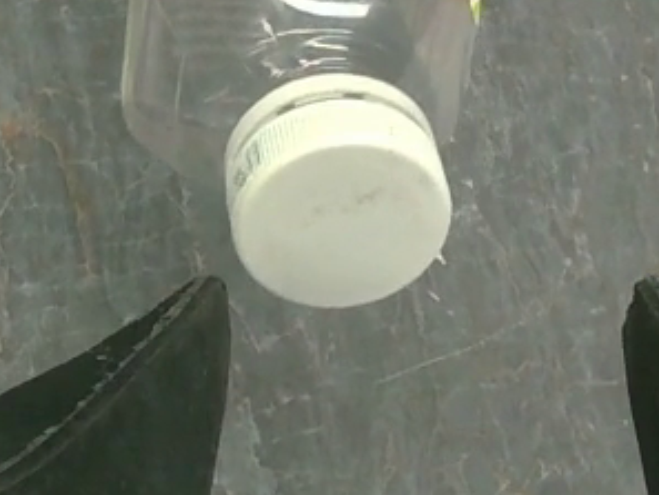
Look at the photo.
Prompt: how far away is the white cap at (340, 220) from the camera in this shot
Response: Approximately 0.169 m.

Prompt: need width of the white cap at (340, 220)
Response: Around 0.038 m, I'd say.

